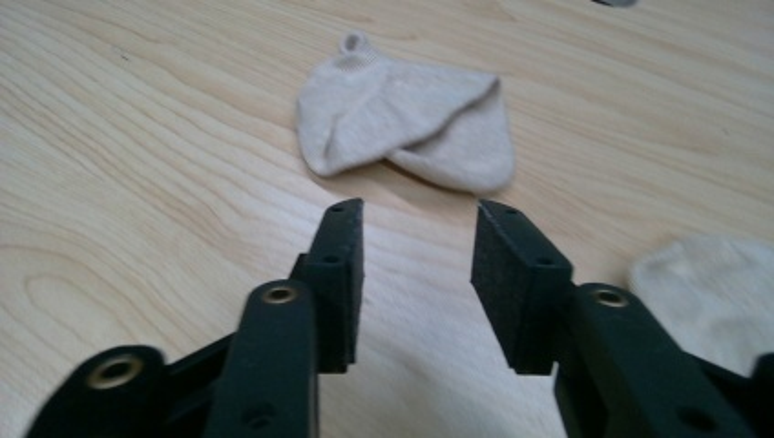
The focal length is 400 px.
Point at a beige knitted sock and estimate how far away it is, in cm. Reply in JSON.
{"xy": [409, 114], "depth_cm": 18.9}
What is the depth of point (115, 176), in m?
0.171
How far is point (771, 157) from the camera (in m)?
0.212
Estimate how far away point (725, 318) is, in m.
0.154
